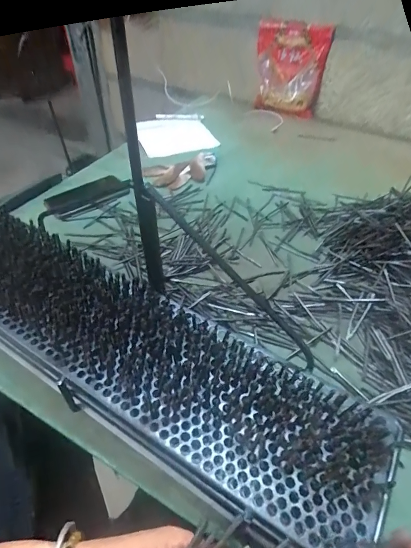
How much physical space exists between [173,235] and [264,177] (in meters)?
0.41

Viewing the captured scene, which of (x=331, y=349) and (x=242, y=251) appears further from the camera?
(x=242, y=251)

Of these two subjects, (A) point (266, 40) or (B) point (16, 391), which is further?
(A) point (266, 40)

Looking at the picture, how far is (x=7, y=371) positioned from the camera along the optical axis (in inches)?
17.55

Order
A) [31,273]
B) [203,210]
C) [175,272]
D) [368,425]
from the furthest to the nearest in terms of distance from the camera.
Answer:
1. [203,210]
2. [175,272]
3. [31,273]
4. [368,425]

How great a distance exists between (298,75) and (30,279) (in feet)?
3.22

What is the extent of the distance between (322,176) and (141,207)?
723 mm

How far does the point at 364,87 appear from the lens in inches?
38.64

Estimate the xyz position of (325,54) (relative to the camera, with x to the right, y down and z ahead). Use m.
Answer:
(0.339, -0.619, 0.977)

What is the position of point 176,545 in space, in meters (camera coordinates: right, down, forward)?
(-0.020, 0.186, 0.236)

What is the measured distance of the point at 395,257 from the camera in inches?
22.48

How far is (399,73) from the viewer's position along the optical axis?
3.063ft

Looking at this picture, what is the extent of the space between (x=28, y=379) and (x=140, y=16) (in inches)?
45.09

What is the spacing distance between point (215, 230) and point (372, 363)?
351 millimetres

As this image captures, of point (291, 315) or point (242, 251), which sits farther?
point (242, 251)

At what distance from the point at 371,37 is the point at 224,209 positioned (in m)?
0.65

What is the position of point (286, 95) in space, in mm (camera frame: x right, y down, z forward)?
(244, -535, 1039)

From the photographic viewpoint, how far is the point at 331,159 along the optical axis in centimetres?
90.7

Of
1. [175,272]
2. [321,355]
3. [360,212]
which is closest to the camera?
[321,355]

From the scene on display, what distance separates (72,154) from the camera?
7.313 ft

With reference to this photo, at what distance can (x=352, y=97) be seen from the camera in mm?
1011

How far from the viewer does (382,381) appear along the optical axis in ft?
1.48

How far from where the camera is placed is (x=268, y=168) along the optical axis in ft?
3.11
